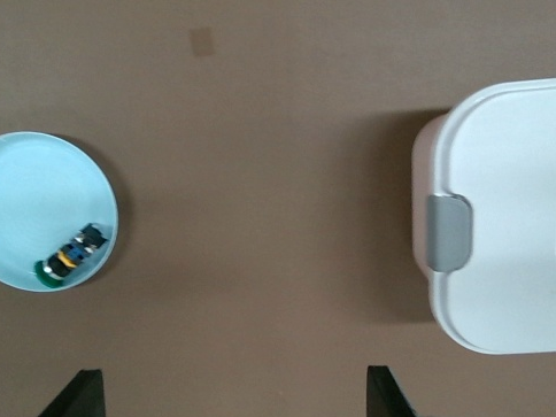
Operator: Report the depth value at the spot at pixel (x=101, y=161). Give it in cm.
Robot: ~50.6cm
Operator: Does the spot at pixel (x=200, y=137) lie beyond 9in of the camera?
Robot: yes
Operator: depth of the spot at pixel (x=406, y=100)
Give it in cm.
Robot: ~50.0cm
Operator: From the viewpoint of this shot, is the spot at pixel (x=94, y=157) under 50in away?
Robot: yes
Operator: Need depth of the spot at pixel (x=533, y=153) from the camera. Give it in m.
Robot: ~0.354m
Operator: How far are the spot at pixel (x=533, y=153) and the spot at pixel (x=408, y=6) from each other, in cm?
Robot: ~22.4cm
